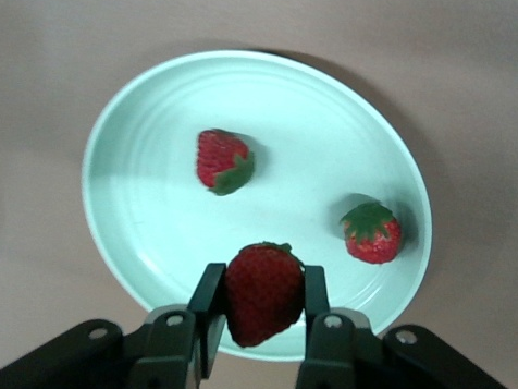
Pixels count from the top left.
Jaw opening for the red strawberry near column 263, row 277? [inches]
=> 1.0 inches.
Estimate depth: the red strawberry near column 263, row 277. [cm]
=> 14.2 centimetres.
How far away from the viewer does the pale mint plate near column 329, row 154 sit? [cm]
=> 23.2 centimetres.
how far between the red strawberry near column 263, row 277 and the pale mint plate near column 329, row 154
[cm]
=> 10.3 centimetres.
